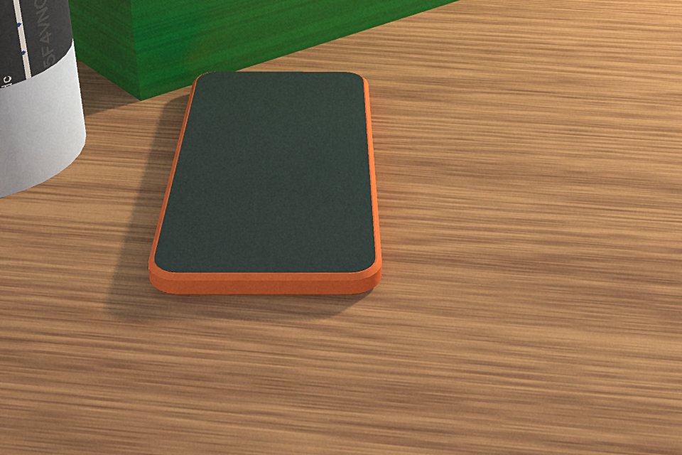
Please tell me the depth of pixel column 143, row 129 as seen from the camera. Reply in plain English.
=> About 416 millimetres.
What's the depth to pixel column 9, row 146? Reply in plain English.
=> It's about 366 millimetres away.
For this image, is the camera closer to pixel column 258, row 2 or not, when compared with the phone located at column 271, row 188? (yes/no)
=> No.
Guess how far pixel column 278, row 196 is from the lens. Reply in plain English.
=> About 359 millimetres.
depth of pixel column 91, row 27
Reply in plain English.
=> It's about 450 millimetres away.
